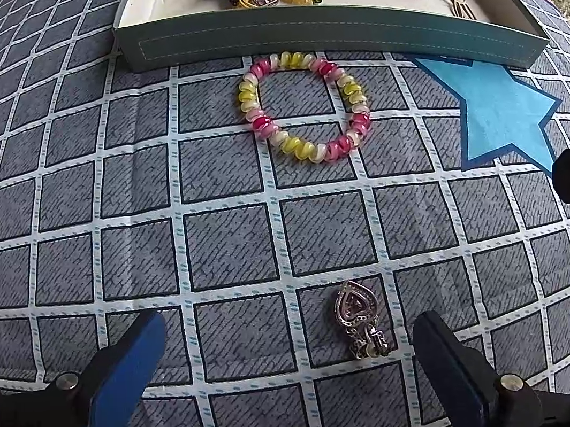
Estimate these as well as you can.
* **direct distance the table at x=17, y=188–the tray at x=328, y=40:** 0.20 m
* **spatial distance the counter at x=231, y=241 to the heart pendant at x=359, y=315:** 0.06 m
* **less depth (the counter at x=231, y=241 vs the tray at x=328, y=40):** the counter
